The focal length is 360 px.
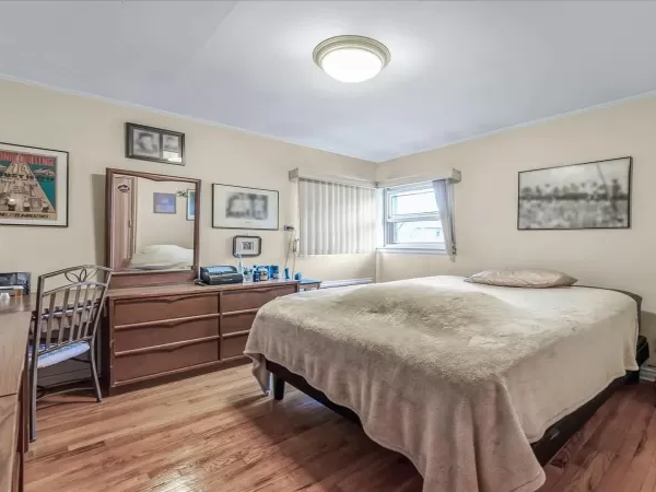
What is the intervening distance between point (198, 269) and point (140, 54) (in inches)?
72.4

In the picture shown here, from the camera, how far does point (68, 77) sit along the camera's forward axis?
273 centimetres

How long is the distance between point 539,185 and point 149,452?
11.9ft

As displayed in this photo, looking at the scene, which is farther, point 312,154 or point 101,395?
point 312,154

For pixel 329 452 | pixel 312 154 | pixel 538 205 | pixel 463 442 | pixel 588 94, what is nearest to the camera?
pixel 463 442

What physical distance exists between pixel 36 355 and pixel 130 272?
105cm

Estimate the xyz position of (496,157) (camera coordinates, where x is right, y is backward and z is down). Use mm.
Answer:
(1791, -3627, -929)

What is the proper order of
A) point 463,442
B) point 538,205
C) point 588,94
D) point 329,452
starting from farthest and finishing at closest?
point 538,205 > point 588,94 > point 329,452 > point 463,442

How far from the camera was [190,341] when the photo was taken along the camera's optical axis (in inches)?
120

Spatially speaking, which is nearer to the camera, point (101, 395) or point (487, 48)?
point (487, 48)

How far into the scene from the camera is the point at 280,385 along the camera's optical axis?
8.45ft

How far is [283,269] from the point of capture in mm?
4153

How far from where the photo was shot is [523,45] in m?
2.02

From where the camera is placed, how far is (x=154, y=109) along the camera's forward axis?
331 centimetres

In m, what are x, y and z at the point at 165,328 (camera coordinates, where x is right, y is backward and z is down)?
(-1.26, -2.95, 0.65)

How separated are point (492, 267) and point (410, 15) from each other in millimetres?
2696

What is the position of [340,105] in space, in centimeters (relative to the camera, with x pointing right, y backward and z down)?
(12, -307, -120)

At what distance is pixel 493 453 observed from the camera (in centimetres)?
115

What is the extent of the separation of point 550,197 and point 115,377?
3908 millimetres

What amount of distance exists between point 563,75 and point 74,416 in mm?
3978

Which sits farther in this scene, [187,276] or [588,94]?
[187,276]

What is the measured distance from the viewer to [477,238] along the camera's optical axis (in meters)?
3.82

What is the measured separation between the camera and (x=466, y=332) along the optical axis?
1.52 metres
